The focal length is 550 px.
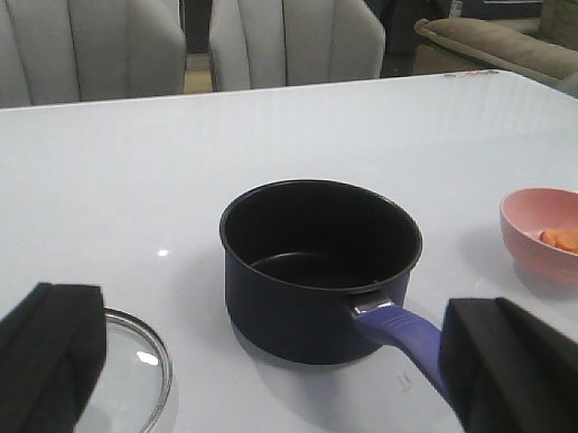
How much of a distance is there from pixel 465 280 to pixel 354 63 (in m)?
0.985

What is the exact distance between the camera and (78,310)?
95mm

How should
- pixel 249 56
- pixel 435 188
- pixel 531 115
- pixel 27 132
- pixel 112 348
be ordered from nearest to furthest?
pixel 112 348 < pixel 435 188 < pixel 27 132 < pixel 531 115 < pixel 249 56

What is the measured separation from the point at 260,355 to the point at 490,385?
14.82 inches

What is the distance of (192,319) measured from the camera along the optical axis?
480 mm

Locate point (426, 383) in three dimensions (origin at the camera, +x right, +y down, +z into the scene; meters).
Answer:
(0.105, 0.128, 0.431)

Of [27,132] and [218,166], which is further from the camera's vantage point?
[27,132]

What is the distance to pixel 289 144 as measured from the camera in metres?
0.798

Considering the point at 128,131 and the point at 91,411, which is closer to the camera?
the point at 91,411

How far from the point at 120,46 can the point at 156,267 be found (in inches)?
35.34

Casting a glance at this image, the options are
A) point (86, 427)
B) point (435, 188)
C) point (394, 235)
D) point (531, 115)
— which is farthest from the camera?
point (531, 115)

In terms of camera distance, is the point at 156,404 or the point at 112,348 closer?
the point at 156,404

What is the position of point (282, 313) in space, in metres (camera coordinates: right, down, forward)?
(-0.005, 0.072, 0.411)

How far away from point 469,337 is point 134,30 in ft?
4.267

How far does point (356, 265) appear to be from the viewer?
0.533m

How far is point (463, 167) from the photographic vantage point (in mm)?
768

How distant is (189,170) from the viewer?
71.4 centimetres

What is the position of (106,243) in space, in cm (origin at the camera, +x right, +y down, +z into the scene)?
(-18.9, 2.8, 56.8)

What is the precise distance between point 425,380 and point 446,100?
0.680m

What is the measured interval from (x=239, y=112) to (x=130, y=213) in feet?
1.111

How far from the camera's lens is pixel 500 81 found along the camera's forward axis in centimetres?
110.8

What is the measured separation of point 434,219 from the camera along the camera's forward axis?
2.094 ft

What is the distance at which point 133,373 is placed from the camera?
429mm
